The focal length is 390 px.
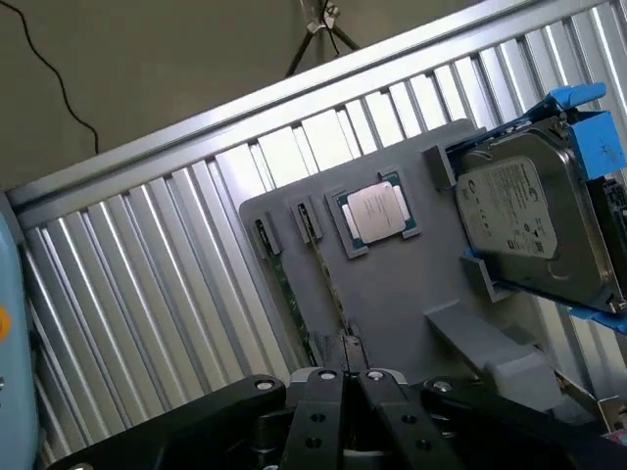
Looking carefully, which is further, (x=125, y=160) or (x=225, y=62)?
(x=225, y=62)

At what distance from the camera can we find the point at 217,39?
1.131m

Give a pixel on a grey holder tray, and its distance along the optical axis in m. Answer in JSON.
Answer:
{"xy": [392, 304], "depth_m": 0.328}

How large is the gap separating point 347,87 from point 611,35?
22.7cm

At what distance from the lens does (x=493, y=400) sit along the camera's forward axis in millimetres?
94

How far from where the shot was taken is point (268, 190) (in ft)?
1.094

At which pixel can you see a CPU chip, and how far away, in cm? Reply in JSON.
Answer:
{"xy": [377, 211], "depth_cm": 30.9}

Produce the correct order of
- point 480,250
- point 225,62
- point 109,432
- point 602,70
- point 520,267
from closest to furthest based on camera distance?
point 520,267, point 480,250, point 602,70, point 109,432, point 225,62

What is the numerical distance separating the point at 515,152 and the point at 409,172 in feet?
0.383

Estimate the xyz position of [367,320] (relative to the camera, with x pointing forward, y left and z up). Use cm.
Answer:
(32.9, -4.7, -6.9)

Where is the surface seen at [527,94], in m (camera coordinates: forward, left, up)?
(0.323, -0.182, 0.123)

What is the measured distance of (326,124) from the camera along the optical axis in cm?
32.7

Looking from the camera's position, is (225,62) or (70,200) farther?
(225,62)

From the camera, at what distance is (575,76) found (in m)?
0.324

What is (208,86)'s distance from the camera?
113.5 cm

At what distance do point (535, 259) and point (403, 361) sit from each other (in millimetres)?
147

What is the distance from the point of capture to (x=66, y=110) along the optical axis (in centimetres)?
115.7

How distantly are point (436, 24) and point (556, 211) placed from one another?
0.210 meters

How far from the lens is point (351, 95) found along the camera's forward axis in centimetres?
32.6
